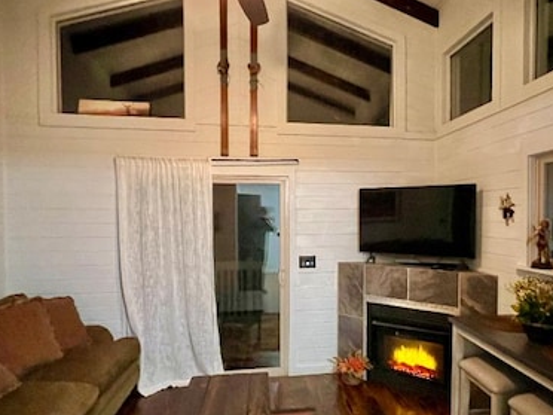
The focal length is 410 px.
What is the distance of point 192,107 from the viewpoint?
4.09m

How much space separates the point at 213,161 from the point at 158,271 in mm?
1155

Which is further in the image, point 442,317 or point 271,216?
point 271,216

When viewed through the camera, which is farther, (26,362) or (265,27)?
(265,27)

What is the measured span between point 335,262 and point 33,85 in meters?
3.22

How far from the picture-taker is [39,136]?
4.00 metres

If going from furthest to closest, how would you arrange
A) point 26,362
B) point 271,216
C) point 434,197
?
point 271,216 > point 434,197 > point 26,362

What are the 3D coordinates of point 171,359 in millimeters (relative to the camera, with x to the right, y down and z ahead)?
(-959, 1433, 3913)

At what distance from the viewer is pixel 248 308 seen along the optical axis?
13.6 feet

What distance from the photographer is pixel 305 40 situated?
426 centimetres

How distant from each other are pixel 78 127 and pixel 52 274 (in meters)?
1.36

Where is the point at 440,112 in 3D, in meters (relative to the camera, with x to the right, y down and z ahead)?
(1.71, -0.98, 4.09)

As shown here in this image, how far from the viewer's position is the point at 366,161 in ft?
13.6

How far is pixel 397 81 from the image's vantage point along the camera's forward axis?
4.20 m

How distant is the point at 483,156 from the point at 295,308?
226 cm

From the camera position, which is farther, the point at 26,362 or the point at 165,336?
the point at 165,336

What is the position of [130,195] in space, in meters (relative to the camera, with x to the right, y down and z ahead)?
(-1.31, -0.10, 3.94)

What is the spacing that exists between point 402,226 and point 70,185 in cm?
307

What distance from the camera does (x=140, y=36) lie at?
425 centimetres

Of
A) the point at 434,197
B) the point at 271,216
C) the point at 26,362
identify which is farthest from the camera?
the point at 271,216

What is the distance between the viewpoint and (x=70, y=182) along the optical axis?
4002 mm

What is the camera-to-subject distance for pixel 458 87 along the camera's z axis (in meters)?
3.90

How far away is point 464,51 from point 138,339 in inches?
160
